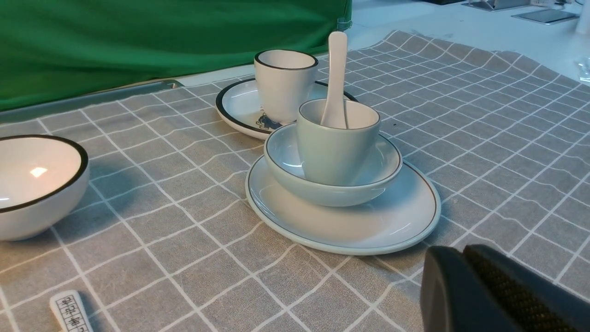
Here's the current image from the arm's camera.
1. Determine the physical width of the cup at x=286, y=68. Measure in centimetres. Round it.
7 centimetres
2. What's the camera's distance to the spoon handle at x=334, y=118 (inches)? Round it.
15 inches
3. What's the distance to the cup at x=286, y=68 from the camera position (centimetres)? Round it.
53 centimetres
